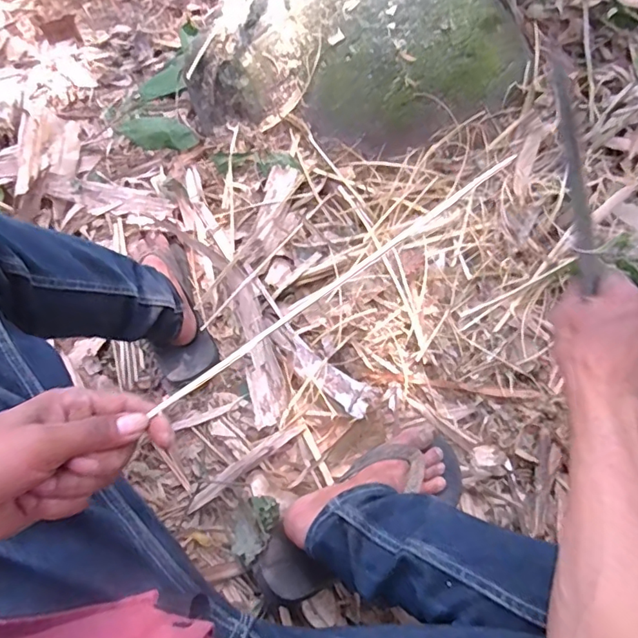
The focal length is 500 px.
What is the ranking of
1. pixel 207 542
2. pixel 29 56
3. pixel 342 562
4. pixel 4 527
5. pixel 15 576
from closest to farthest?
pixel 4 527
pixel 15 576
pixel 342 562
pixel 207 542
pixel 29 56

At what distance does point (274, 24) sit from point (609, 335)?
0.680 metres

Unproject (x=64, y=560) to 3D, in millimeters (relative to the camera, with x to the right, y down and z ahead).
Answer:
(-171, 162, 335)

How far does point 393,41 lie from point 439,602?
2.331 feet

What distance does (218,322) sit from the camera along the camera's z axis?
74.3cm

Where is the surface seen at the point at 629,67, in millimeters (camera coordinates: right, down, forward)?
(510, -414, 825)

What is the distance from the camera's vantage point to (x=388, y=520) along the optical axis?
464 millimetres

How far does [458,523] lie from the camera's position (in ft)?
1.449

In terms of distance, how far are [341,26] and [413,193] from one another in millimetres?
272

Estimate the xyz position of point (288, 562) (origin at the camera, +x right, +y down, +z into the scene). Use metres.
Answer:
(-0.032, 0.260, 0.534)

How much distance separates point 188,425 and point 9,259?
33.4 cm

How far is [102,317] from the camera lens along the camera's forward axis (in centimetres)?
53.3

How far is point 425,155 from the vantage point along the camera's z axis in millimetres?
753

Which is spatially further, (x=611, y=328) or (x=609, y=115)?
(x=609, y=115)

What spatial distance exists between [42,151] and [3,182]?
90mm

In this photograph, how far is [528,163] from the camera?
0.754 meters

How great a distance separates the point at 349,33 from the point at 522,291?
0.456m

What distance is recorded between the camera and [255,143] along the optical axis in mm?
822

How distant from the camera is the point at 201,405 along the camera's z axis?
2.262 ft

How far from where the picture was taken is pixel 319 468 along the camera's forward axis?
2.008ft

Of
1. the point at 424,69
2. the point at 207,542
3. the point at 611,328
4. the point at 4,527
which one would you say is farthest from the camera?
the point at 424,69

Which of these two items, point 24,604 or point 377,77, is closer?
point 24,604
